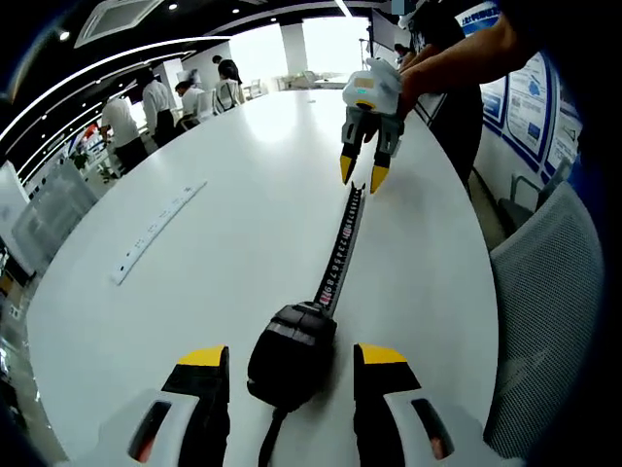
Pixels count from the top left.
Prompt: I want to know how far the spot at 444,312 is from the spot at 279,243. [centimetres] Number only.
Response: 22.4

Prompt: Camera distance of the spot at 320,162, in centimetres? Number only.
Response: 40.2

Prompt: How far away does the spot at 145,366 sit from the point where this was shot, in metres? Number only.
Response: 0.171

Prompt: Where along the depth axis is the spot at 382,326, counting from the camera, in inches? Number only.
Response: 7.3

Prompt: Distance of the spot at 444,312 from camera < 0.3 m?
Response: Yes.

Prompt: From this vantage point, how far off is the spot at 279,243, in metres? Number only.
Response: 0.272

